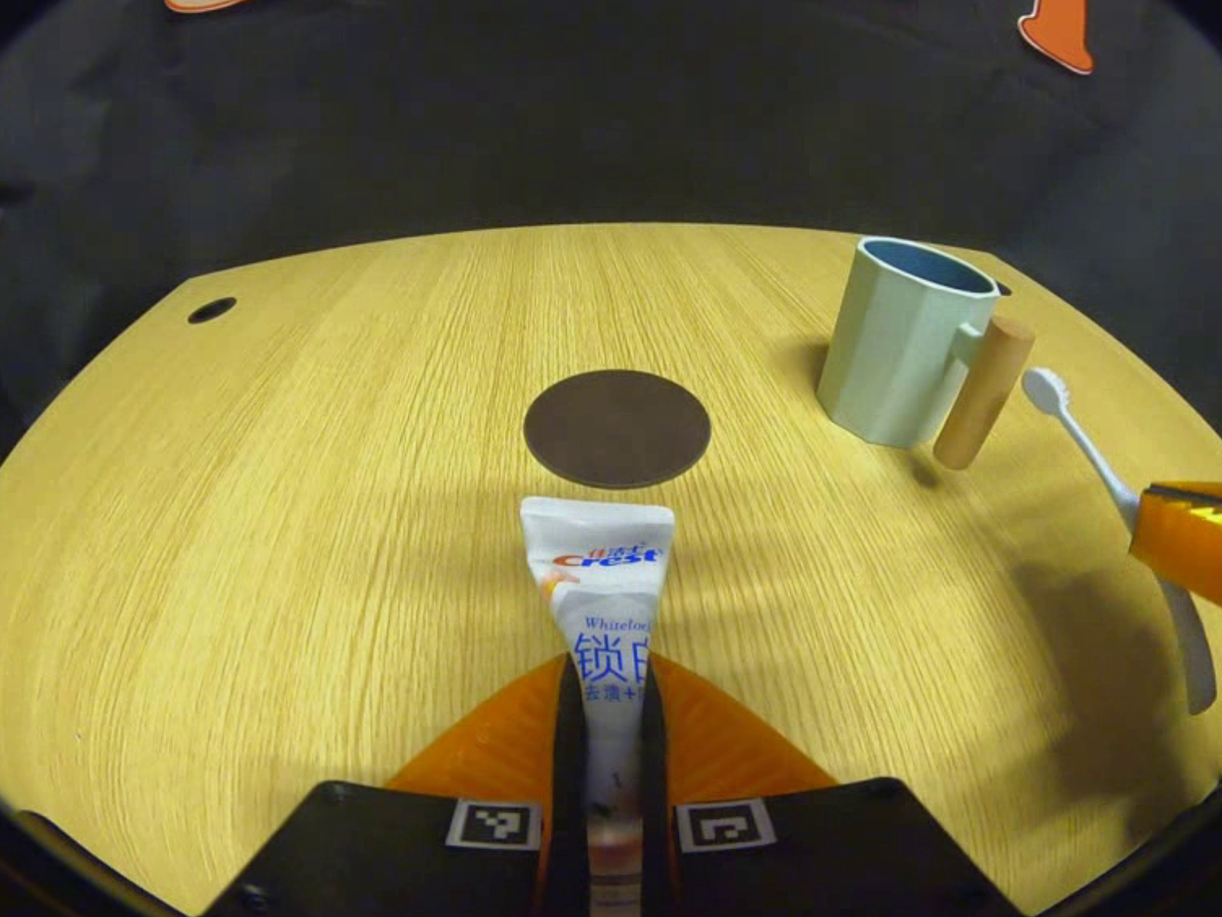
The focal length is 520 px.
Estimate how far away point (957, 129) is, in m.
0.380
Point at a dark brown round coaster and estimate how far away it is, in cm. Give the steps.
Pixel: (616, 428)
Endpoints: (522, 430), (712, 430)
Span in pixels = 712 − 522 = 190 px
True span ≈ 8.8 cm
Distance = focal length × true span ÷ span in pixels = 520 × 8.8 ÷ 190 = 24.1 cm
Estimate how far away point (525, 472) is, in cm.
21.7
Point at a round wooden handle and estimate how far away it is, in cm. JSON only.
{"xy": [987, 394], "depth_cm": 16.4}
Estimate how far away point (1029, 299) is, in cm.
40.8
